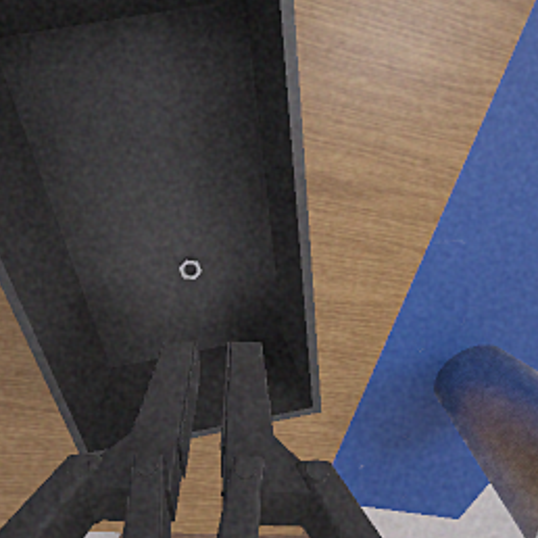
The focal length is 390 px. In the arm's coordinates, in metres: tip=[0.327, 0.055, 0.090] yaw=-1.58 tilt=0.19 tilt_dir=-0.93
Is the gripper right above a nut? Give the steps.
Nut: pixel (190, 274)
Going straight down, the gripper lands at: (202, 262)
Error right in the image ≈ -0.006 m
Error up in the image ≈ -0.005 m
Image right, in the arm's axes = (cos(yaw), sin(yaw)) = (cos(-1.58), sin(-1.58)) = (-0.009, -1.000)
Image up, in the arm's axes = (-sin(yaw), cos(yaw)) = (1.000, -0.009)
Move = error right * image right + error up * image up = -0.006 * (-0.009, -1.000) + (-0.005) * (1.000, -0.009) = (-0.005, 0.006) m
Goal = tip + move = (0.327, 0.055) + (-0.005, 0.006) = (0.322, 0.061) m
Length of the move = sqrt((-0.005)^2 + 0.006^2) = 0.008 m
Lined up (within 0.02 m)? 0.008 < 0.02, so yes
